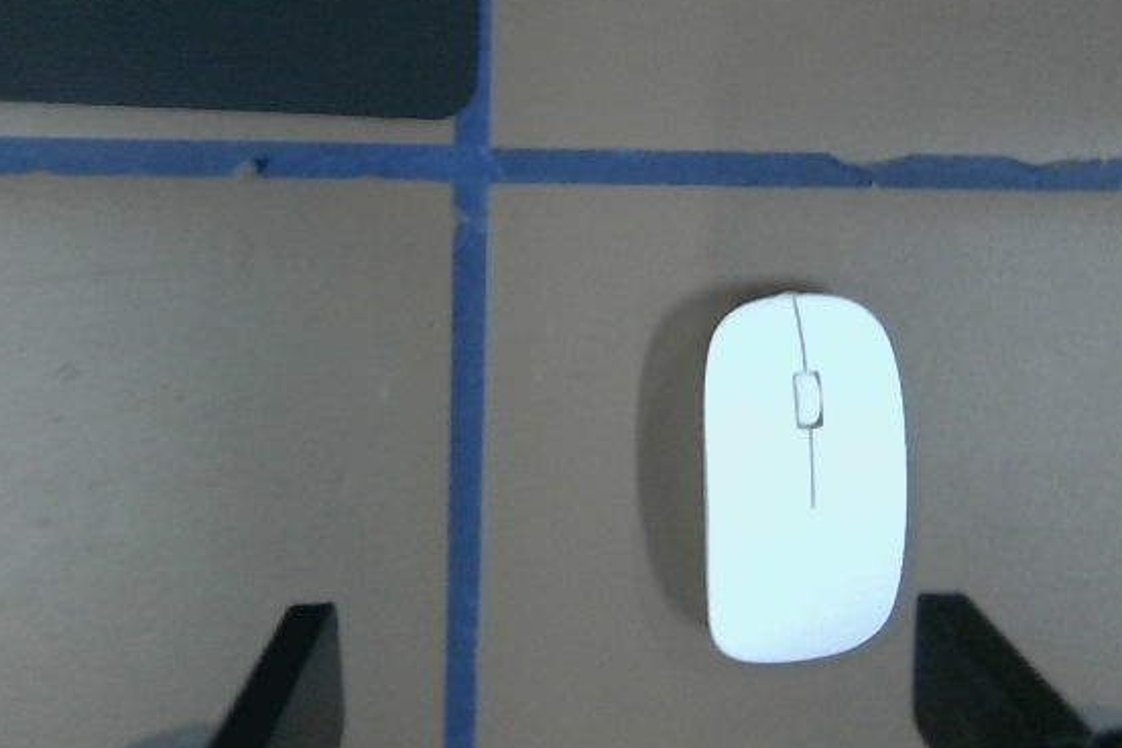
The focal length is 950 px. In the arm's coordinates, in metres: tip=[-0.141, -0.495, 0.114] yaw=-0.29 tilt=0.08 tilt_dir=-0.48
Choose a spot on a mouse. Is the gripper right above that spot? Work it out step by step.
Mouse: pixel (805, 476)
Going straight down, the gripper lands at: (558, 422)
Error right in the picture ≈ 0.067 m
Error up in the picture ≈ -0.011 m
Picture right, in the arm's axes = (cos(yaw), sin(yaw)) = (cos(-0.29), sin(-0.29)) = (0.958, -0.286)
Picture up, in the arm's axes = (-sin(yaw), cos(yaw)) = (0.286, 0.958)
Move = error right × picture right + error up × picture up = 0.067 × (0.958, -0.286) + (-0.011) × (0.286, 0.958) = (0.061, -0.030) m
Target = tip + move = (-0.141, -0.495) + (0.061, -0.030) = (-0.080, -0.525) m
Length of the move = √(0.061² + (-0.030)²) = 0.068 m
Lined up (within 0.02 m)? 0.068 ≥ 0.02, so no
